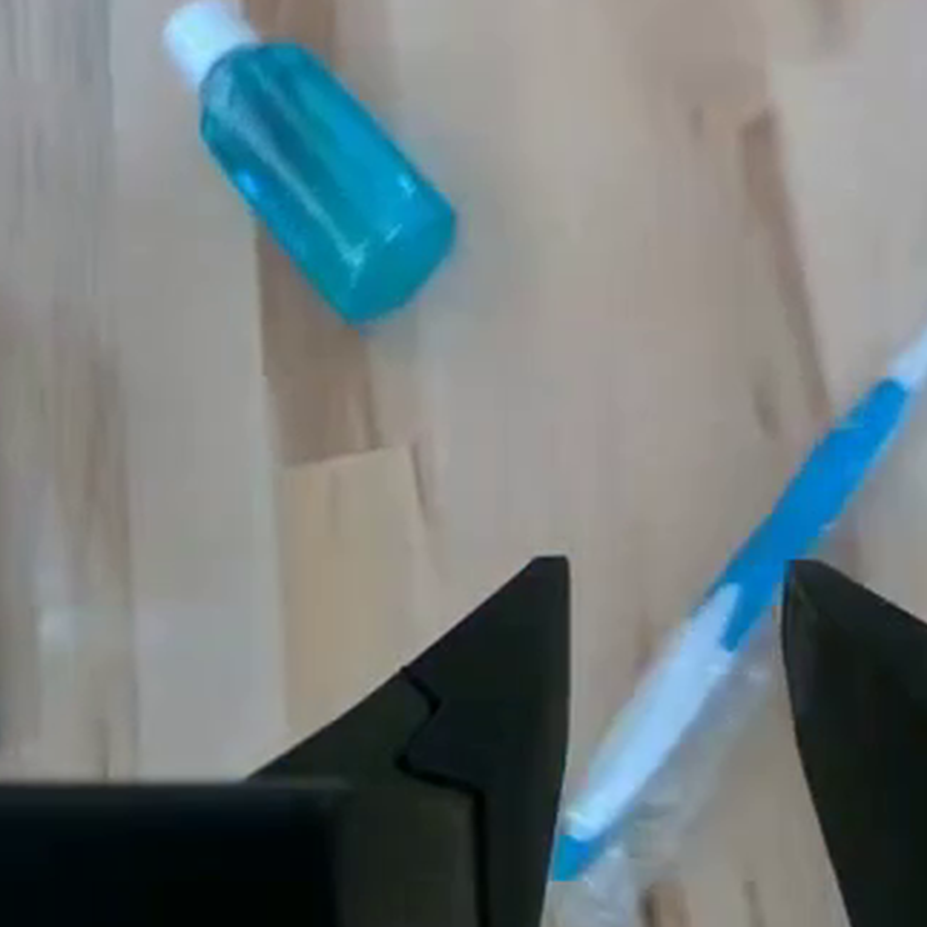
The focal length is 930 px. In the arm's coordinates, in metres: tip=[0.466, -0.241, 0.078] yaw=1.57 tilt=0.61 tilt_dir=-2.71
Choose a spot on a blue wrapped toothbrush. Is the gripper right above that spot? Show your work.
Blue wrapped toothbrush: at (876, 434)
Going straight down, the gripper lands at: (753, 602)
Gap right in the image ≈ 0.025 m
Gap up in the image ≈ 0.032 m
Image right, in the arm's axes = (cos(yaw), sin(yaw)) = (cos(1.57), sin(1.57)) = (0.001, 1.000)
Image up, in the arm's axes = (-sin(yaw), cos(yaw)) = (-1.000, 0.001)
Move = gap right × image right + gap up × image up = 0.025 × (0.001, 1.000) + 0.032 × (-1.000, 0.001) = (-0.032, 0.025) m
Goal = tip + move = (0.466, -0.241) + (-0.032, 0.025) = (0.434, -0.216) m
Distance to move = √((-0.032)² + 0.025²) = 0.041 m
Lined up (within 0.02 m)? 0.041 ≥ 0.02, so no
